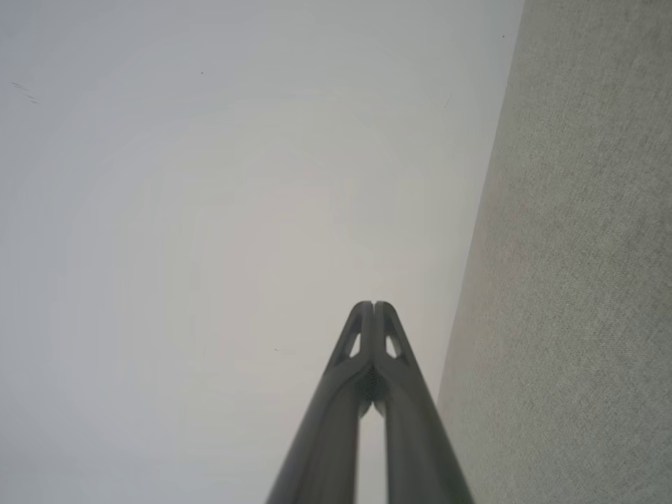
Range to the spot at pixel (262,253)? Approximately 64.5 cm.
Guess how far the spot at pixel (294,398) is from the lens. Approximately 79.0 cm.
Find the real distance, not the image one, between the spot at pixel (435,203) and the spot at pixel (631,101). Approximately 44.6 cm.
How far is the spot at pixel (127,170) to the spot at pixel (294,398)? Approximately 55.4 cm.
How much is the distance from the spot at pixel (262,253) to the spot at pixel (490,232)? Approximately 43.7 cm.
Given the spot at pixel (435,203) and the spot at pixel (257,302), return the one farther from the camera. The spot at pixel (257,302).
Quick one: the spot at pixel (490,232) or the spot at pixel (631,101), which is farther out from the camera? The spot at pixel (490,232).
